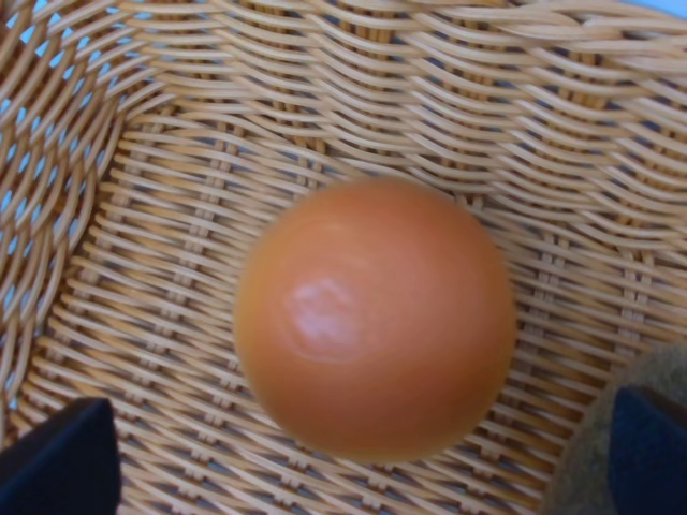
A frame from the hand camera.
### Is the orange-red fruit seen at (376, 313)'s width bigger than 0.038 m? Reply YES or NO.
YES

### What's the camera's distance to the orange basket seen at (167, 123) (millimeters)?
around 197 mm

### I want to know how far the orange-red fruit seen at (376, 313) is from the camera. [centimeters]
around 13.1 cm

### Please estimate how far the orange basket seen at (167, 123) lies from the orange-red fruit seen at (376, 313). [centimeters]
around 10.2 cm

